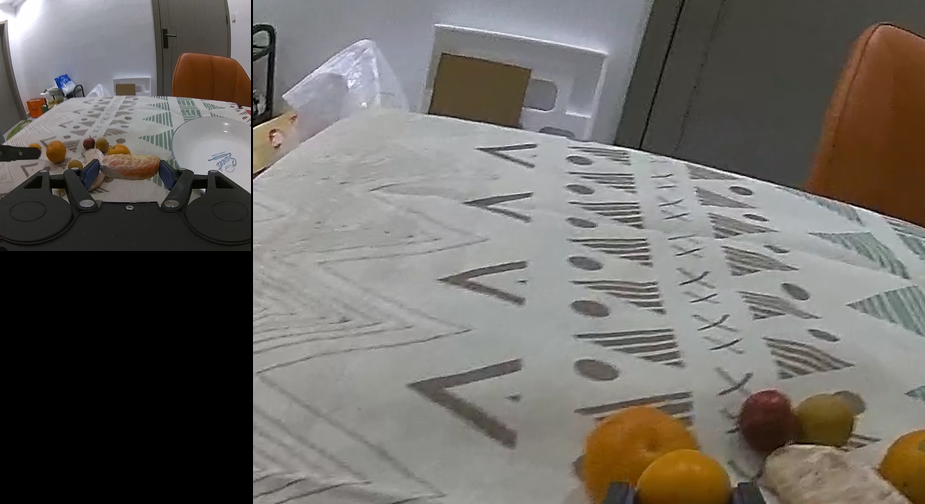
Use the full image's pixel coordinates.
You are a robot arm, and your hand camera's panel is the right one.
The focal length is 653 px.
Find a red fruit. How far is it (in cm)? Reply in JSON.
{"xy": [766, 418], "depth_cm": 26.2}
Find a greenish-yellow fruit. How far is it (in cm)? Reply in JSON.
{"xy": [825, 418], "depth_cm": 26.9}
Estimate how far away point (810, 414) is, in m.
0.271
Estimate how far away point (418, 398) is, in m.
0.232
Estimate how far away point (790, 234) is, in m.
0.446
